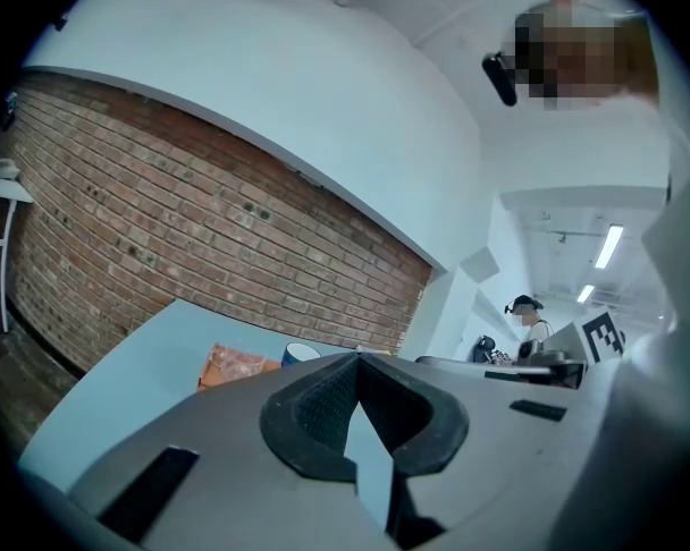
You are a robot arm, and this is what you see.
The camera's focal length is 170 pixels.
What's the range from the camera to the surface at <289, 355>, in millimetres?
297
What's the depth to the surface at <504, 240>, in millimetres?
1000
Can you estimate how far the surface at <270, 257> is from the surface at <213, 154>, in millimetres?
484
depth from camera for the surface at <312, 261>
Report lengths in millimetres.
749
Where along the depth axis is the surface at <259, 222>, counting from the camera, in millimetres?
627
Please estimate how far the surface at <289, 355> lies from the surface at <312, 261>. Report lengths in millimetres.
500
